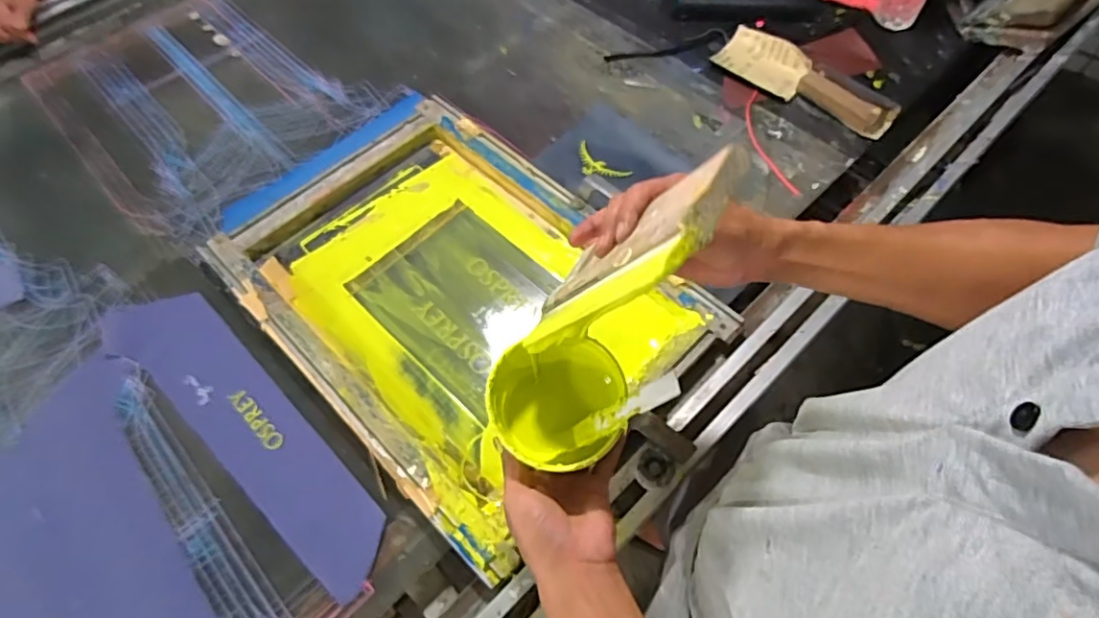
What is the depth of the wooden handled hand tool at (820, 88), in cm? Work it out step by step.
Edges: (728, 40), (889, 127)
Actual span across the line of sight ≈ 27.4 cm
Span in pixels = √((889 - 728)² + (127 - 40)²) = 183 px
Focal length ≈ 590 px
Depth = focal length · actual span / span in pixels = 590 · 27.4 / 183 = 88.3 cm
